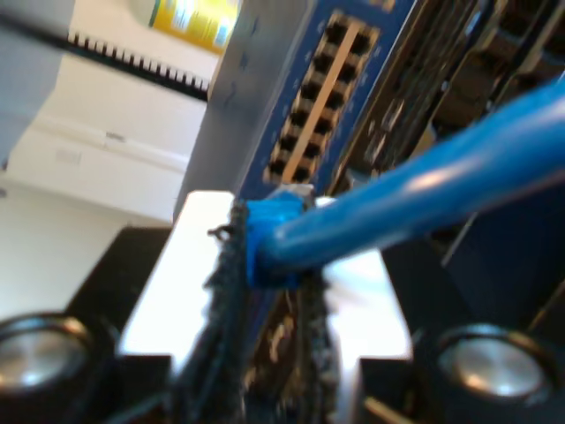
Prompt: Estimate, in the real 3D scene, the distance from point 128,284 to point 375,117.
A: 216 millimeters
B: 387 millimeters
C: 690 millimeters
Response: A

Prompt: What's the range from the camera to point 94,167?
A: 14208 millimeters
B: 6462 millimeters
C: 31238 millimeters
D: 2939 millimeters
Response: D

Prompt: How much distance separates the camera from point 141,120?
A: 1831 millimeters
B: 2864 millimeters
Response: B

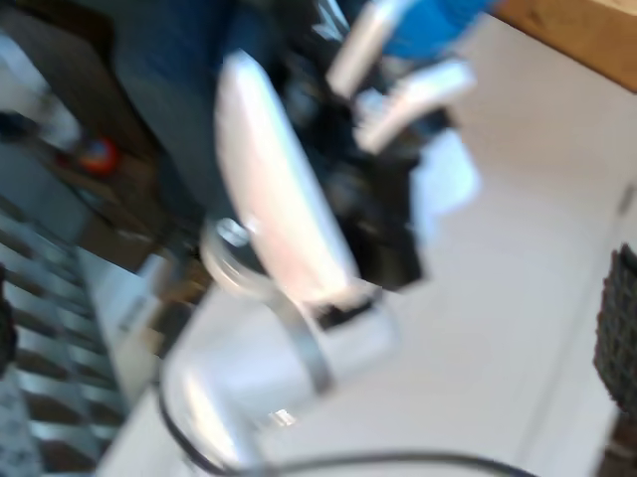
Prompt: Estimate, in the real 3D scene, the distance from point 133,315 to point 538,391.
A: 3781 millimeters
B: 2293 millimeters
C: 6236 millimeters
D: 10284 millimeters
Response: A

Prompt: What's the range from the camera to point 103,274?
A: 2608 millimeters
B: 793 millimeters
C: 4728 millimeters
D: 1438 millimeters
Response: C

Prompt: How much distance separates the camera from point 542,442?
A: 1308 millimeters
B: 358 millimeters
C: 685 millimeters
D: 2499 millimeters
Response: A

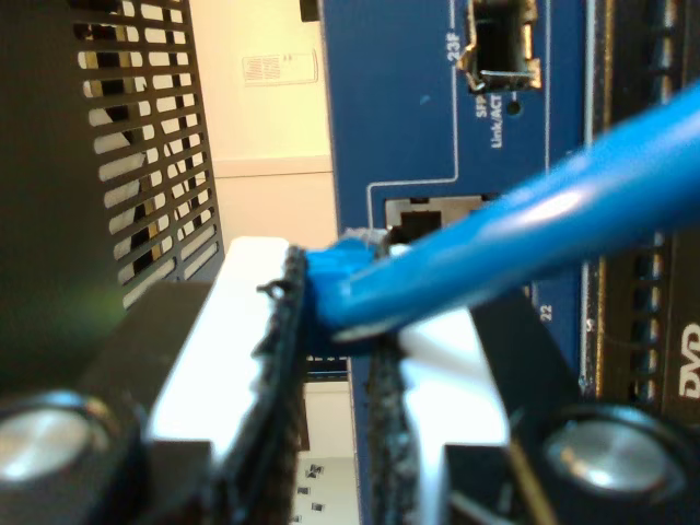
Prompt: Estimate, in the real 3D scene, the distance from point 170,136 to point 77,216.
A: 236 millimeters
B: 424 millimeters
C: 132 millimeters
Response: C

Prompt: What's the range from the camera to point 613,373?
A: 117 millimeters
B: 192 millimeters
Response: A

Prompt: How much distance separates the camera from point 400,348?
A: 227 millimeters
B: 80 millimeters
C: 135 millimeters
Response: B

